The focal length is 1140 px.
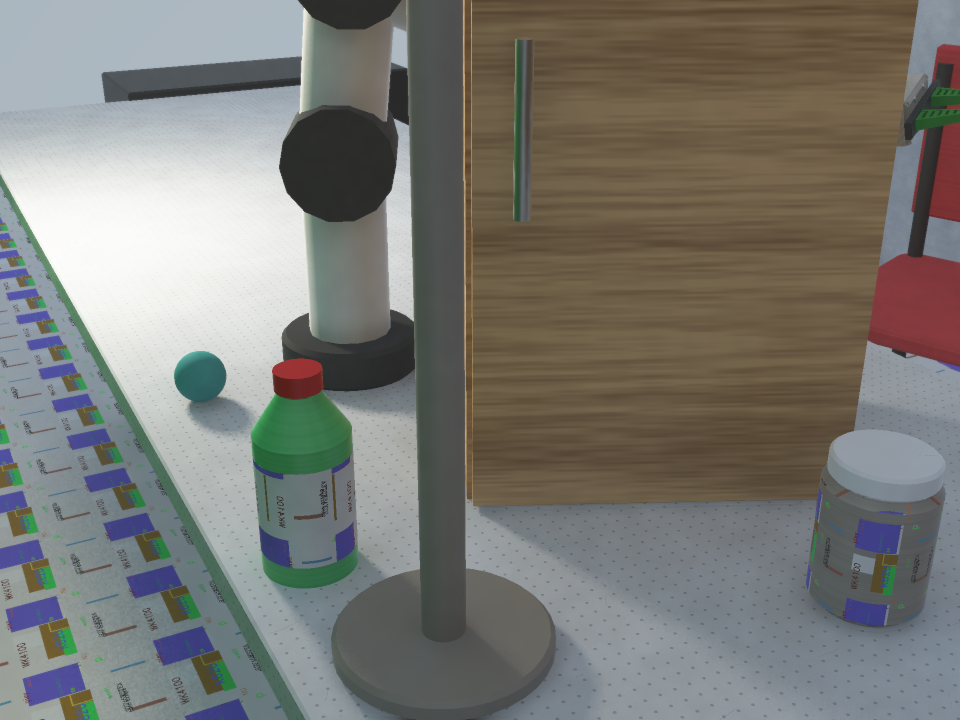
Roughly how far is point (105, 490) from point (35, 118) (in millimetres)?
743

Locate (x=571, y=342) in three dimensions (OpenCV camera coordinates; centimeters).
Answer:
(6.0, -1.2, 75.7)

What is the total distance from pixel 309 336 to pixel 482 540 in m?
0.311

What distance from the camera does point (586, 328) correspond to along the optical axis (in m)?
0.753

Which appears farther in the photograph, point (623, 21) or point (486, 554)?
point (486, 554)

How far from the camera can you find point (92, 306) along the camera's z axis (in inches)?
45.81

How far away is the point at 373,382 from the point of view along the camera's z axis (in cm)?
98.0

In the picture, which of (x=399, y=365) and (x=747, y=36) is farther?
(x=399, y=365)

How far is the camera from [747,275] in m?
0.742

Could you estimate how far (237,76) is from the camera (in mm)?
2263

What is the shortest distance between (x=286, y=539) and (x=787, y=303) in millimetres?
357

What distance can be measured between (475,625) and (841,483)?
0.227m

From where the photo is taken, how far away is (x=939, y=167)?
6.897 ft

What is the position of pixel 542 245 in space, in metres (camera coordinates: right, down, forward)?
(0.040, -0.073, 0.728)

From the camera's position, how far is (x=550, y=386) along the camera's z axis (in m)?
0.769

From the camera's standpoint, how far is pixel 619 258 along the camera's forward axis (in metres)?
0.734

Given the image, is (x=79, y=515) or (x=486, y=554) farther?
(x=79, y=515)
